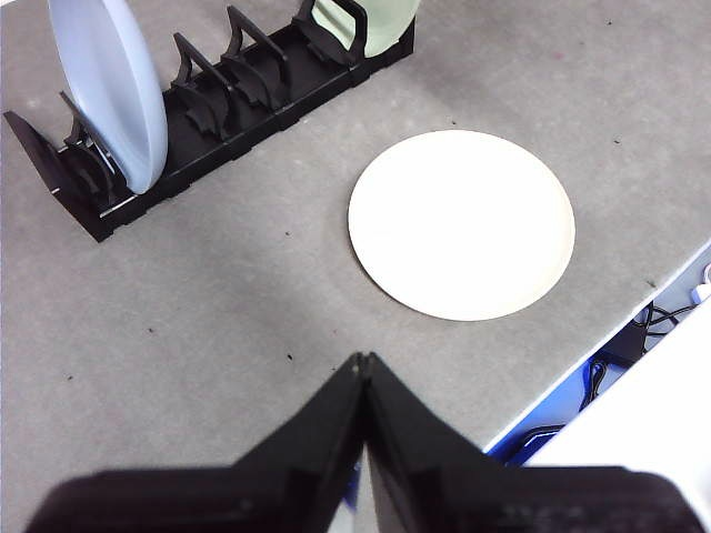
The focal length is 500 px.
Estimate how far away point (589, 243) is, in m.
0.465
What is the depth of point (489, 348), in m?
0.424
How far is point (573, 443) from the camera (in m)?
0.394
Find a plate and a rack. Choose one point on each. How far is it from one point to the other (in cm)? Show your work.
Plate: at (462, 222), depth ≈ 47.6 cm
Rack: at (230, 108), depth ≈ 49.4 cm
Gap across the image ≈ 25.1 cm
Depth gap = 49.4 - 47.6 = 1.8 cm
Distance = √(gap across the image² + depth gap²) = √(25.1² + 1.8²) = 25.2 cm
